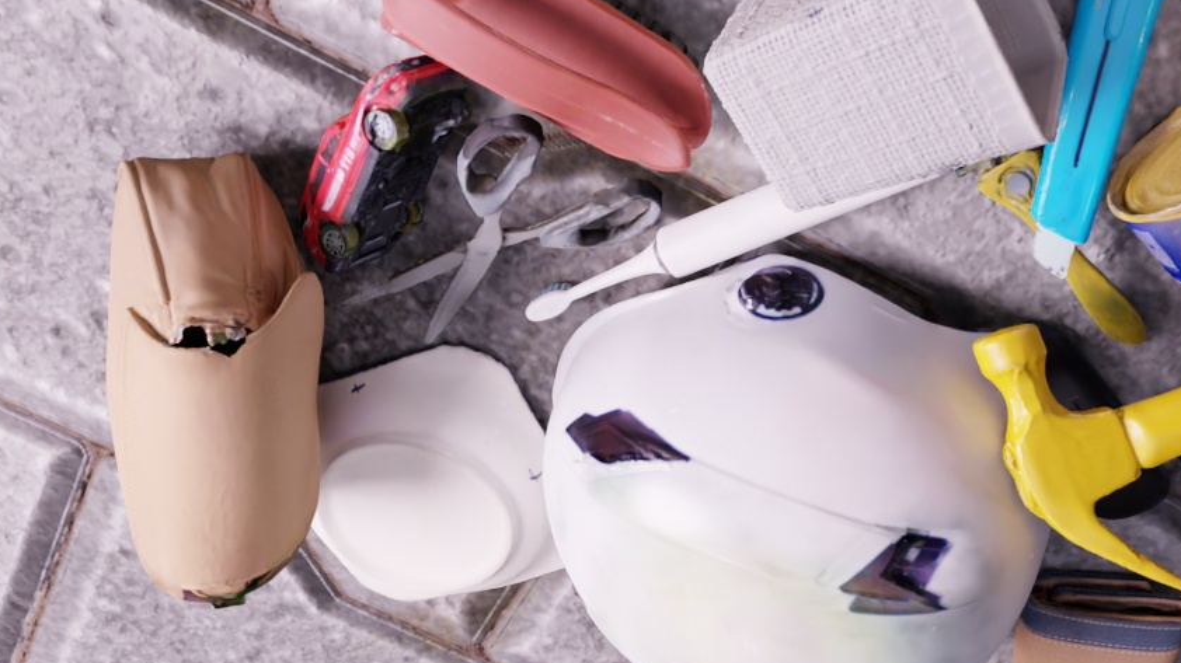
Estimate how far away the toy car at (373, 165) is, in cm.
58.9
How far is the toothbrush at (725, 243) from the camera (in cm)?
60.3
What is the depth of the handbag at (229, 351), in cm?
61.0
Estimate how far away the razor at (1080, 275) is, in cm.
59.1
